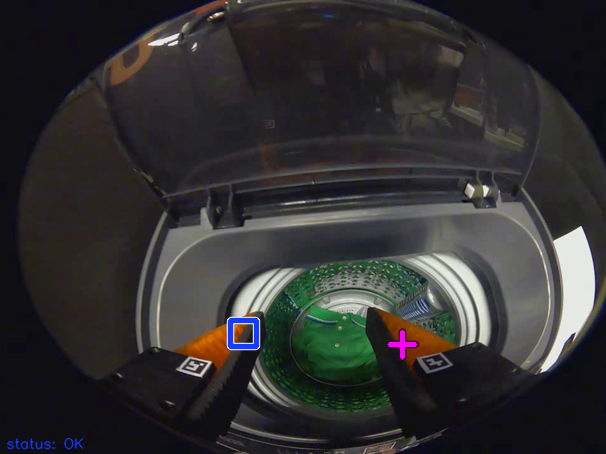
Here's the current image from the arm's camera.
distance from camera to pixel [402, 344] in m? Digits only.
0.085

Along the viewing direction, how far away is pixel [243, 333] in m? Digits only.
0.109

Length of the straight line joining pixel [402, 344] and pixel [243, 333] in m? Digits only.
0.094

